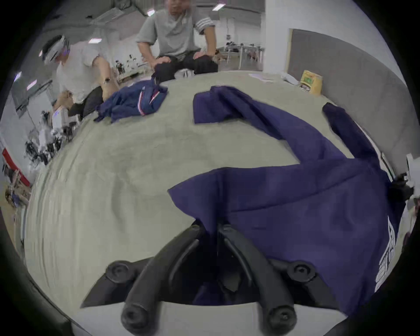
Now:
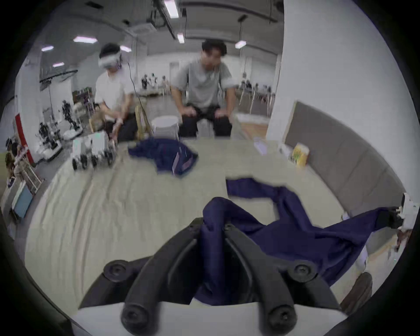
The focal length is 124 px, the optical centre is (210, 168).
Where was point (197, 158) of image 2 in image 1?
[167, 93]
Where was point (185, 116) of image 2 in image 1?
[158, 65]
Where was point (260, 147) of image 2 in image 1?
[257, 76]
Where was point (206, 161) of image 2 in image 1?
[180, 92]
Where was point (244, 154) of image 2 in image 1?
[238, 81]
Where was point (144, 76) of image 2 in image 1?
[120, 60]
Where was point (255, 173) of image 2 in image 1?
[260, 94]
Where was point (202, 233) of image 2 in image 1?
on the gripper
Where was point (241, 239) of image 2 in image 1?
on the gripper
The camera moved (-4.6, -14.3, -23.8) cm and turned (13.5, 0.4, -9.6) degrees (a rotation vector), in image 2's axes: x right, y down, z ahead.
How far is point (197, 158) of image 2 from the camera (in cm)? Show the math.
In image 1: (167, 93)
Lens distortion: too large to triangulate
Depth by eye ≈ 66.7 cm
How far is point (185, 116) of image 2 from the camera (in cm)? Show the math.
In image 1: (158, 65)
Lens distortion: too large to triangulate
Depth by eye ≈ 101.7 cm
